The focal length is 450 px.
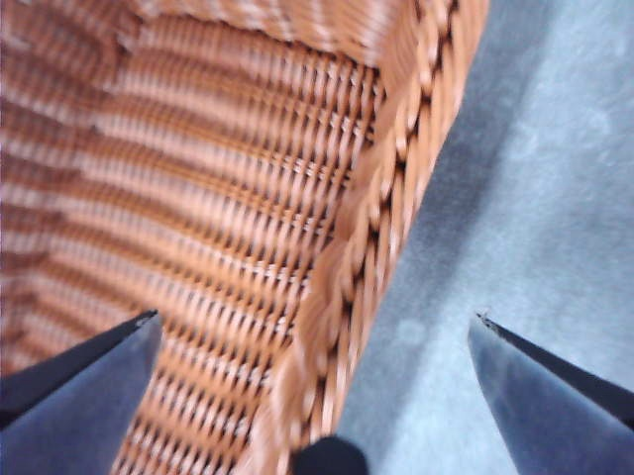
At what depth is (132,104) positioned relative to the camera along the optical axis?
21.7cm

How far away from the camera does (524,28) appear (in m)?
0.171

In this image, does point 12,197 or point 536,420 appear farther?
point 12,197

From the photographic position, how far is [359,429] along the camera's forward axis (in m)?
0.182

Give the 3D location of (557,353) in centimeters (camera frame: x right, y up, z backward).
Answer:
(8.4, -4.3, -16.3)

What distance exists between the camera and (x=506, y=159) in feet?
0.559

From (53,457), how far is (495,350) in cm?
10.0

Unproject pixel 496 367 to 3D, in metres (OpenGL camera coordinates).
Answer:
(0.044, -0.034, -0.116)

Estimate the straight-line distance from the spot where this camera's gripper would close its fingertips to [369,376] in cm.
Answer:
6.0

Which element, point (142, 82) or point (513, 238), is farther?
point (142, 82)

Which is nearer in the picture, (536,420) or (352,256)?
(536,420)

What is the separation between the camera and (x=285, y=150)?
0.640 ft

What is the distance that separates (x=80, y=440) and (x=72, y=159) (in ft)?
0.552

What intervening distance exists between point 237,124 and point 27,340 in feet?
0.507

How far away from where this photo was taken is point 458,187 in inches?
6.89

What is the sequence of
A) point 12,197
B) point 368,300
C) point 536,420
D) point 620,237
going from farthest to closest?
1. point 12,197
2. point 620,237
3. point 368,300
4. point 536,420

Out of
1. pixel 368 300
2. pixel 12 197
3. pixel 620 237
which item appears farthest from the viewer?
pixel 12 197

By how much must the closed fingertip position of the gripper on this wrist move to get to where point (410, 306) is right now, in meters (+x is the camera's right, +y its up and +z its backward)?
(0.034, -0.002, -0.045)

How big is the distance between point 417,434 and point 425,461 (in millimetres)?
10

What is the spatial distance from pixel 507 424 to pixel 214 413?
132mm

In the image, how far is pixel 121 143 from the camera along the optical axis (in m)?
0.217

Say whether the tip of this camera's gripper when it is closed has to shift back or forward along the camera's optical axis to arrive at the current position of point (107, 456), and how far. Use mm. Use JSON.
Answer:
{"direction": "back", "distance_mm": 34}

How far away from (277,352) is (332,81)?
0.117 meters

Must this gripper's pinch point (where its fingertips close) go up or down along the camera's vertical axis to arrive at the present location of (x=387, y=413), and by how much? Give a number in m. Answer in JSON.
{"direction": "down", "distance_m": 0.045}

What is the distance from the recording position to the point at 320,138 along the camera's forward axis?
0.622ft

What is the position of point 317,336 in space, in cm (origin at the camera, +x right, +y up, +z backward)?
(-0.2, -2.8, -12.3)

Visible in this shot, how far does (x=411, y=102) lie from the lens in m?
0.119
